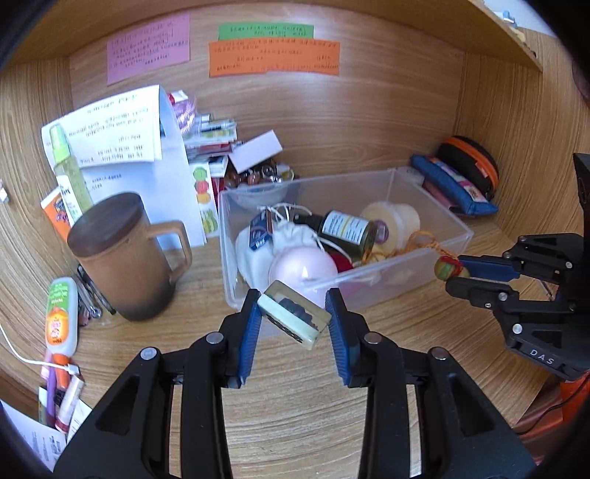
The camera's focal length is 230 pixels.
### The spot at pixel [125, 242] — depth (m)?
0.148 meters

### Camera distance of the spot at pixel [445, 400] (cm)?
4.2 centimeters

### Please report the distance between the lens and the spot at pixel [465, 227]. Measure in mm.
205 millimeters

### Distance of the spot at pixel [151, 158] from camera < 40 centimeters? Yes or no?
Yes

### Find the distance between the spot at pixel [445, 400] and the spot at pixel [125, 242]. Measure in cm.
21.5 centimeters

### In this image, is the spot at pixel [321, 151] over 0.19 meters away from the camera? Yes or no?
Yes

